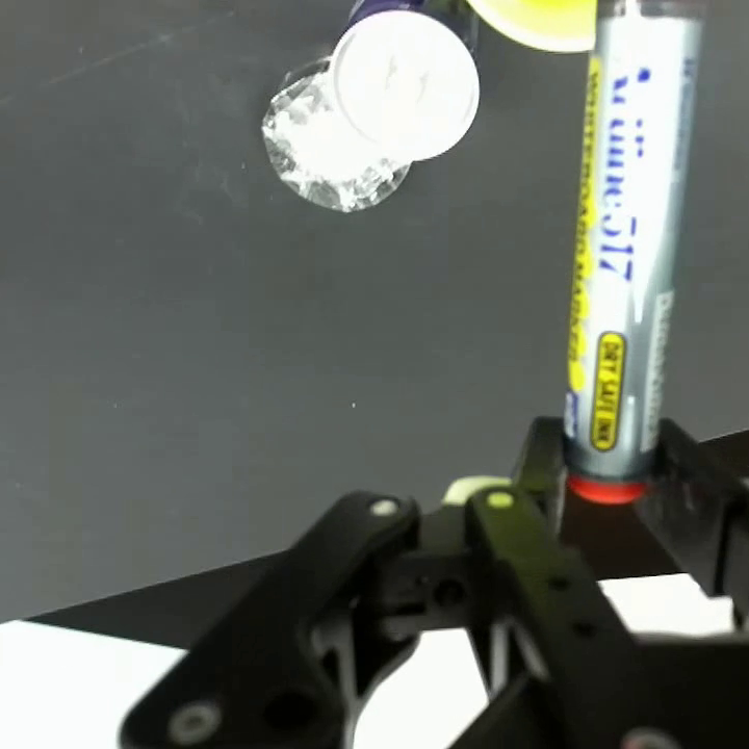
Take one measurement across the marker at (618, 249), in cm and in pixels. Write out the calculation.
Real span ~ 1.8 cm
Endpoints: (576, 245), (674, 255)
Span in pixels = sqrt((674 - 576)**2 + (255 - 245)**2) = 99 px
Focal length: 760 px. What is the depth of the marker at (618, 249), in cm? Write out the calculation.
Distance from the camera = focal length * real span / span in pixels = 760 * 1.8 / 99 = 13.8 cm
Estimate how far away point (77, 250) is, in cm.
44.7
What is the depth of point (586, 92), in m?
0.37
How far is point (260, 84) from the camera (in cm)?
37.5
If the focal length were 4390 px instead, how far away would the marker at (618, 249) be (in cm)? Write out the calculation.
Distance from the camera = focal length * real span / span in pixels = 4390 * 1.8 / 99 = 79.8 cm
